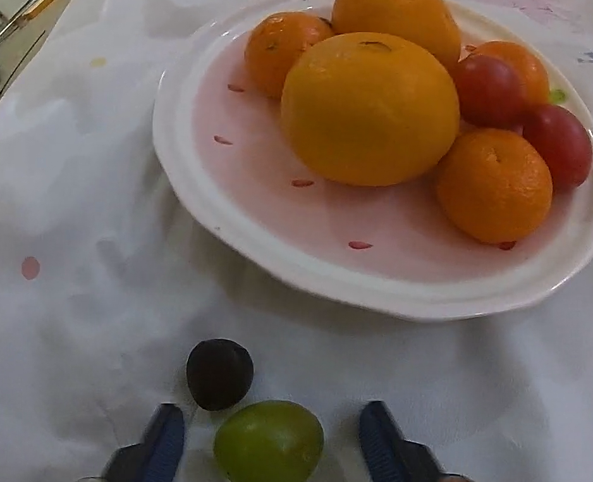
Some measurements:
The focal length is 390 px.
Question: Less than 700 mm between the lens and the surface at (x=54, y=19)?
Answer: no

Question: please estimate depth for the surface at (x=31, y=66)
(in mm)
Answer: 214

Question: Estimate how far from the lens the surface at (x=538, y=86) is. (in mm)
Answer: 140

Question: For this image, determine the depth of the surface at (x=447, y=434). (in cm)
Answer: 10.8

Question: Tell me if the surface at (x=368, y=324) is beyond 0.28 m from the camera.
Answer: no

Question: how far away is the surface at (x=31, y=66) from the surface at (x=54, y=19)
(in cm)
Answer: 186.3

